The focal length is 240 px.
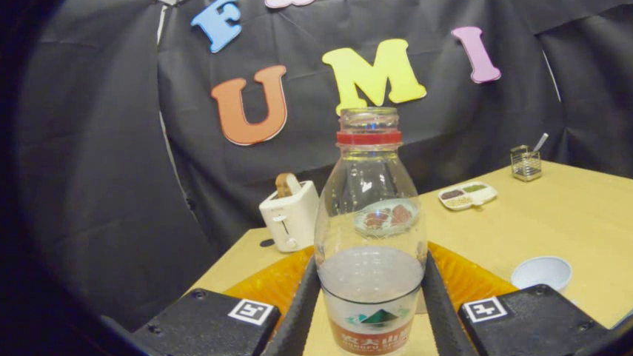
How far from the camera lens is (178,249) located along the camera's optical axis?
808mm

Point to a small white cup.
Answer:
[541,271]

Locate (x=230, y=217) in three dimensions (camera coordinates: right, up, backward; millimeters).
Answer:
(-355, -190, -939)

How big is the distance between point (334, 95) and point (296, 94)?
139 millimetres

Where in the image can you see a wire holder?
(526, 163)

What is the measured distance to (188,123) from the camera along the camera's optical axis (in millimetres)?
880

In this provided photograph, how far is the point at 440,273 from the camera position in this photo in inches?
3.96

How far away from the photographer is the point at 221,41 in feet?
2.753

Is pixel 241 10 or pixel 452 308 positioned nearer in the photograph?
pixel 452 308

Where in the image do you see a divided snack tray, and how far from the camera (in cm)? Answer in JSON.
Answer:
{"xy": [468, 195], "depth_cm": 59.6}

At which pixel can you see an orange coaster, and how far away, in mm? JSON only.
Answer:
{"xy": [265, 285], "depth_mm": 106}

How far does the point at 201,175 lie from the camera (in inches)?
36.15

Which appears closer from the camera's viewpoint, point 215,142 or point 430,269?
point 430,269

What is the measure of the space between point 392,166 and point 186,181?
1013 mm

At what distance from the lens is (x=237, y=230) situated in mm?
946

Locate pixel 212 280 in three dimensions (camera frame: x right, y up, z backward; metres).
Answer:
(-0.272, -0.293, -0.513)

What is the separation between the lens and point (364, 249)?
103 mm

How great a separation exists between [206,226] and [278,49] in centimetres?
86.6

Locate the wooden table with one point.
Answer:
(591, 226)

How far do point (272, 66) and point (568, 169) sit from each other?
117.2 cm

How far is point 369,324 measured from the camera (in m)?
0.108

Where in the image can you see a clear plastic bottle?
(370, 226)

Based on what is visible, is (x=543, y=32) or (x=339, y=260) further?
(x=543, y=32)
